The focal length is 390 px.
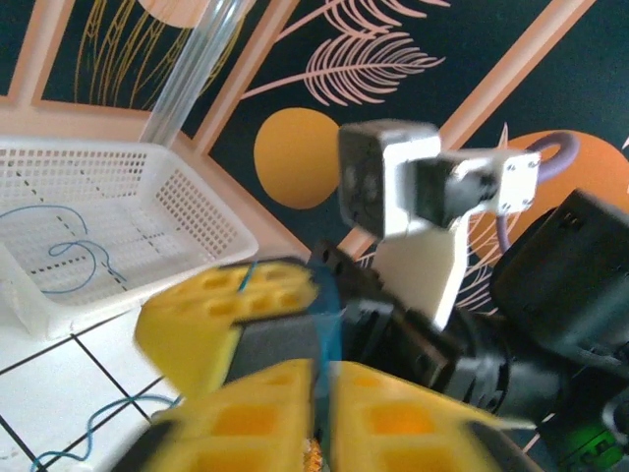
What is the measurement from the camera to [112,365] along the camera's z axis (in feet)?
1.464

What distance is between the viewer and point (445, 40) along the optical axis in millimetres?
561

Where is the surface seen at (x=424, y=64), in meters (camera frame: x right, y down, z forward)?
(0.167, -0.260, 0.578)

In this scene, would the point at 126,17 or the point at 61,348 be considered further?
the point at 126,17

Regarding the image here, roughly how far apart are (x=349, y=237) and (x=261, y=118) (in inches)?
10.40

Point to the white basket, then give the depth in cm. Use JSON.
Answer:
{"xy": [197, 211], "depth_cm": 66.3}

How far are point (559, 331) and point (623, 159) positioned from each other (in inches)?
19.41

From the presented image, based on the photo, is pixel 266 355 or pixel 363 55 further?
pixel 363 55

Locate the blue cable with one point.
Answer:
(329, 324)

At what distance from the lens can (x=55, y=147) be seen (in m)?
0.508

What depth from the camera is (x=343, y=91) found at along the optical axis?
2.076 ft

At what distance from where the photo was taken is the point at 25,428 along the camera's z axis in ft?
1.161

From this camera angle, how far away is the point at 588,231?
0.154 metres

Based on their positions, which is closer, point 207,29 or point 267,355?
point 267,355

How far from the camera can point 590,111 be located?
51.5 cm

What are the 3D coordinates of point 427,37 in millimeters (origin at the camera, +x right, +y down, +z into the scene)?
(168, -295, 568)

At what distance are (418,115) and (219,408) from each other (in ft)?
1.974

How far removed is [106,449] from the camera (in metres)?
0.381

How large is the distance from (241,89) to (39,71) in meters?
0.303
